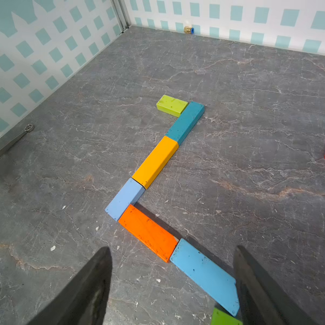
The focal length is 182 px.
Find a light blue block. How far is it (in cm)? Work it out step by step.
Pixel: (204, 274)
Edge pixels: (200, 286), (218, 265)
Size in the image = sqrt((218 - 200)^2 + (286 - 265)^2) = 28 px
True size: about 3.0 cm
Depth = focal length * true size / size in the image = 182 * 3.0 / 28 = 19.5 cm
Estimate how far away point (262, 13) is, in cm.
41.5
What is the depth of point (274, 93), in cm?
34.2
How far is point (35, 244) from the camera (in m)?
0.286
